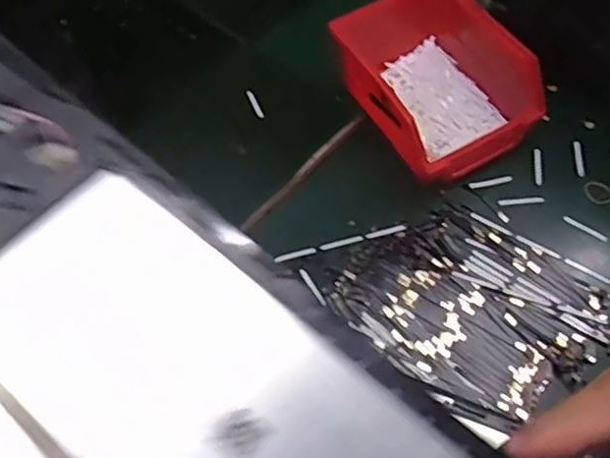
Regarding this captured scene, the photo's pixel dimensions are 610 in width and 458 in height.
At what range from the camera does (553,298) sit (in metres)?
0.420

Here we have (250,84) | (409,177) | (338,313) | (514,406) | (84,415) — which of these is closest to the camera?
(84,415)

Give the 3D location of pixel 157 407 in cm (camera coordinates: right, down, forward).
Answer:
(-2.7, 3.3, 11.0)

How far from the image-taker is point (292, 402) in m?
0.116

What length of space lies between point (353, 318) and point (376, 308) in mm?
18

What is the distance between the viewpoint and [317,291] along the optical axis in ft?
1.447

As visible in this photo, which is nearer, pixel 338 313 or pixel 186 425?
pixel 186 425

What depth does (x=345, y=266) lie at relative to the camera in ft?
1.467

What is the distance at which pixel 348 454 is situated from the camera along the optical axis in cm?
11.4

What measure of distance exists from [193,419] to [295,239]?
0.357 meters

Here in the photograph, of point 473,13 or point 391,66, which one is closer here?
point 473,13

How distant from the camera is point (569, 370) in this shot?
1.284 feet

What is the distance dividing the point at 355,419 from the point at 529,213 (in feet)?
1.243

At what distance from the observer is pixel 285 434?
113mm

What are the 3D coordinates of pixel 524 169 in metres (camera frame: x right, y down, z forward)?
(0.171, -0.046, 0.476)

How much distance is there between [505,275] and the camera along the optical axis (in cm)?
43.2

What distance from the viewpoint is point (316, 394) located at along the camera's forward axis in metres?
0.118

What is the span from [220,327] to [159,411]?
2.0 cm

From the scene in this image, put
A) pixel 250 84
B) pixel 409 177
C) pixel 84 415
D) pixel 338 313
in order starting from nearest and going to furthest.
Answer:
pixel 84 415 → pixel 338 313 → pixel 409 177 → pixel 250 84

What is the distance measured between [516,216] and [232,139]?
23.5cm

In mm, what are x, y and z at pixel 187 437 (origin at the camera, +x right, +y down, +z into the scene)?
(-21, 38, 108)

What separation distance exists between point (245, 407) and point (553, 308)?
0.353m
